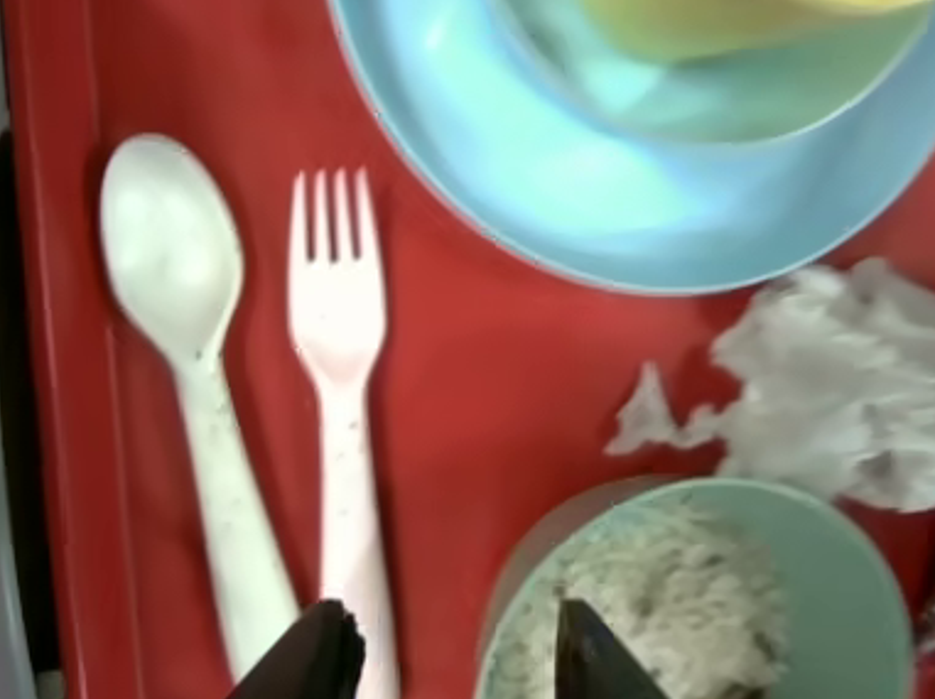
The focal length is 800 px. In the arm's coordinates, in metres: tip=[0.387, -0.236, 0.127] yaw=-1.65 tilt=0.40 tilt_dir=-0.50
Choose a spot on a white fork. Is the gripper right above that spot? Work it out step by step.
White fork: pixel (339, 359)
Going straight down, the gripper lands at: (375, 433)
Error right in the image ~ -0.010 m
Error up in the image ~ 0.021 m
Image right, in the arm's axes = (cos(yaw), sin(yaw)) = (cos(-1.65), sin(-1.65)) = (-0.079, -0.997)
Image up, in the arm's axes = (-sin(yaw), cos(yaw)) = (0.997, -0.079)
Move = error right * image right + error up * image up = -0.010 * (-0.079, -0.997) + 0.021 * (0.997, -0.079) = (0.022, 0.008) m
Goal = tip + move = (0.387, -0.236) + (0.022, 0.008) = (0.409, -0.228) m
Length of the move = sqrt(0.022**2 + 0.008**2) = 0.023 m
Lined up (within 0.02 m)? 0.023 >= 0.02, so no
